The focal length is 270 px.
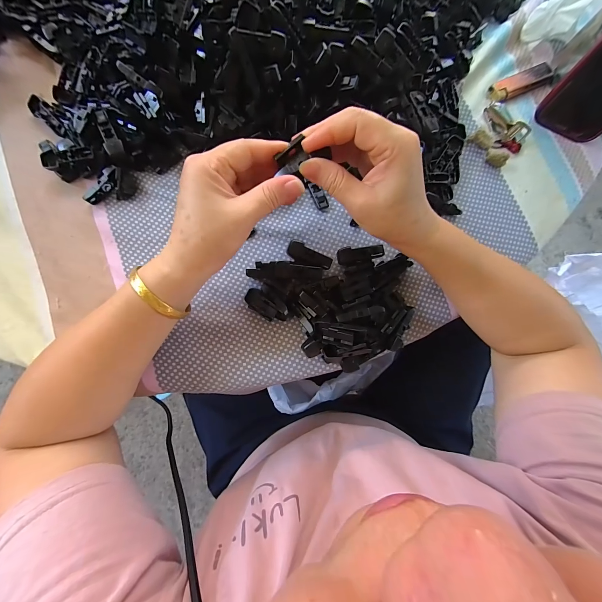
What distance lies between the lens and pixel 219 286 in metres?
0.28

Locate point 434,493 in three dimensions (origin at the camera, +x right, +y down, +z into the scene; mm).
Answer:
(114, 165, 229)

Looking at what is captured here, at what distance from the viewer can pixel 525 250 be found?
0.979ft

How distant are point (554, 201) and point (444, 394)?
0.35m

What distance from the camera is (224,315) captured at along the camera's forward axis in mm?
274

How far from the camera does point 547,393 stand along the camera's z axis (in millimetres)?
230

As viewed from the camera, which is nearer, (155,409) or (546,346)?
(546,346)

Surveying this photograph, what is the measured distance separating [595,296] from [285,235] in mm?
807

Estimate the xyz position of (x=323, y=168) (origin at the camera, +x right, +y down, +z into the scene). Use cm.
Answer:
(1.6, -9.5, 19.0)

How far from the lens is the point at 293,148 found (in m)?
0.20

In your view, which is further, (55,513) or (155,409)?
(155,409)

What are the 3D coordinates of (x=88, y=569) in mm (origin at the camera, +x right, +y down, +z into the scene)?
(-127, 160, 159)

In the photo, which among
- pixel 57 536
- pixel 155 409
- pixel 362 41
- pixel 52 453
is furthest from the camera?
pixel 155 409

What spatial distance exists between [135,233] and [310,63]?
237mm

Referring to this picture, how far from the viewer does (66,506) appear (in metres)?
0.18

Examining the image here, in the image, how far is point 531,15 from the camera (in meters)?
0.32

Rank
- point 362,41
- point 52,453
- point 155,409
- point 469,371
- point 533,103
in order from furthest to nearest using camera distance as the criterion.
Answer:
point 155,409 > point 469,371 > point 533,103 > point 362,41 > point 52,453

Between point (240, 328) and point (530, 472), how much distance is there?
0.27m

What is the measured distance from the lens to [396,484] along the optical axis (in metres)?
0.24

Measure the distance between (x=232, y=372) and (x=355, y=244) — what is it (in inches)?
7.34

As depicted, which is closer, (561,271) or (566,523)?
(566,523)

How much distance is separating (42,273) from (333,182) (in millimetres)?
303

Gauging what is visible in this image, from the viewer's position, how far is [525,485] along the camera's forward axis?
192mm
